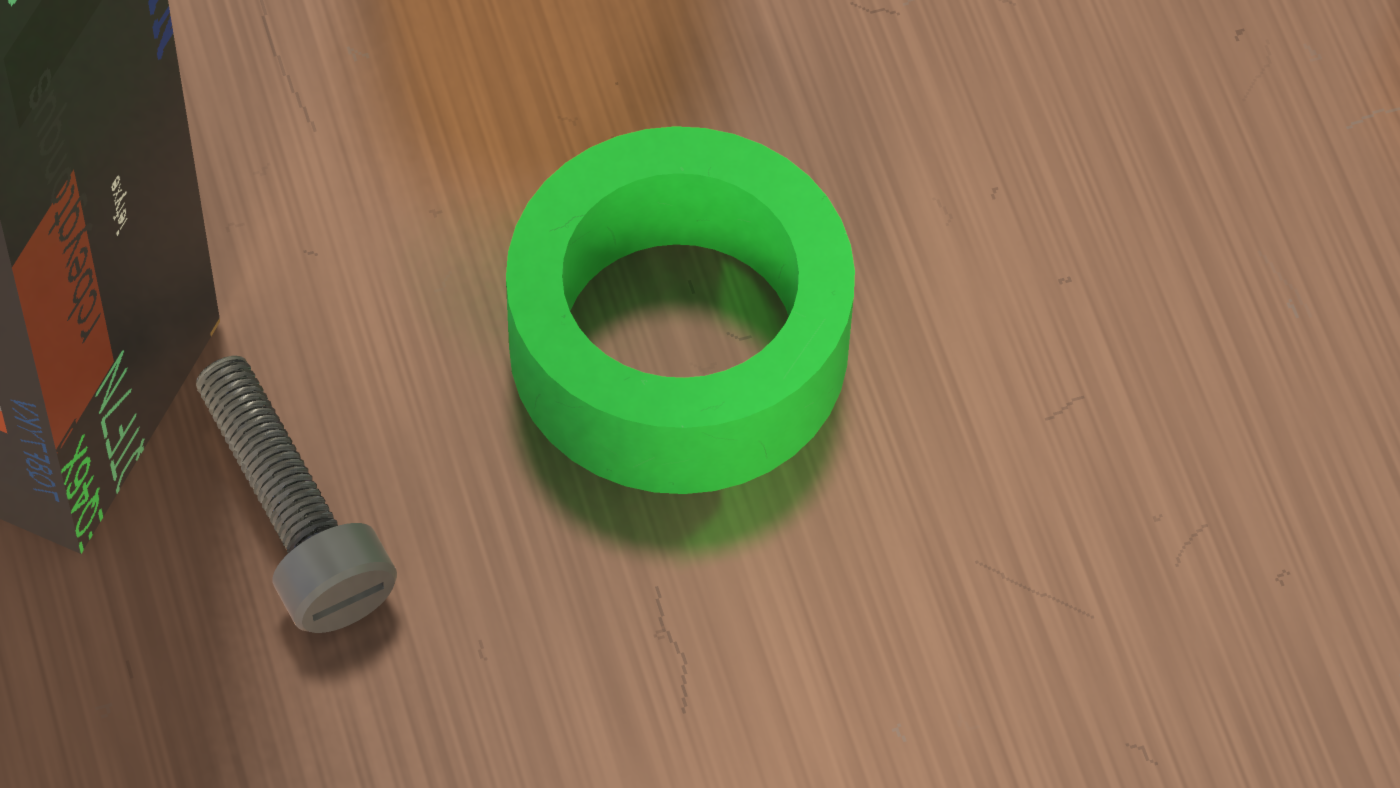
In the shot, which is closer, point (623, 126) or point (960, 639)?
point (960, 639)

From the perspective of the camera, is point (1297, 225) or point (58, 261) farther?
point (1297, 225)

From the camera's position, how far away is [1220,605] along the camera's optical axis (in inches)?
22.94

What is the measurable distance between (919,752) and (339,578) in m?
0.08

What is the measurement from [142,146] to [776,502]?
4.08 inches

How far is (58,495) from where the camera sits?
56.9cm

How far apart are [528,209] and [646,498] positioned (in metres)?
0.04

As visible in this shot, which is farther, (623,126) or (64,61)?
(623,126)

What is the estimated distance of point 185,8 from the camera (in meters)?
0.63

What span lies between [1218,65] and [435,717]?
151 mm

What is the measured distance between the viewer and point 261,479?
1.898 feet

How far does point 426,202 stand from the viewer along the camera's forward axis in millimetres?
611

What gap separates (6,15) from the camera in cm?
48.4

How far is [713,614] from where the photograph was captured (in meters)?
0.58

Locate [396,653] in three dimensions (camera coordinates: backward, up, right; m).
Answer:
(-0.577, -0.035, -0.041)

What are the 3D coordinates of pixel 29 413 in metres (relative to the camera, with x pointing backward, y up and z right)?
(-0.550, -0.002, -0.085)

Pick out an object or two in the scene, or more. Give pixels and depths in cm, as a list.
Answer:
- bolt (319, 550): 56.8 cm

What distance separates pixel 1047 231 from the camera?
611mm
